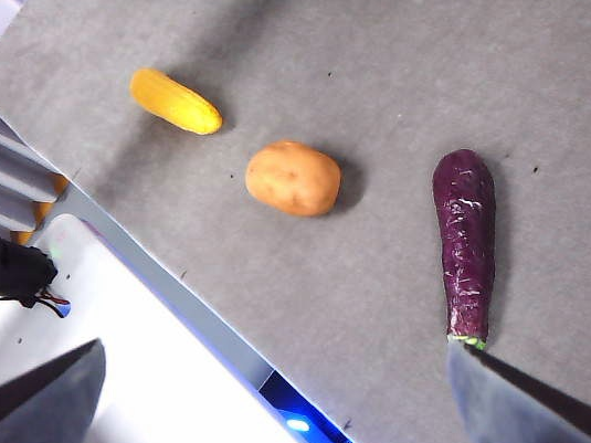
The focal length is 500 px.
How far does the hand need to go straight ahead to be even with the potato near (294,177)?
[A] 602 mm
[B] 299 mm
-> [B] 299 mm
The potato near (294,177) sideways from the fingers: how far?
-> 10 mm to the right
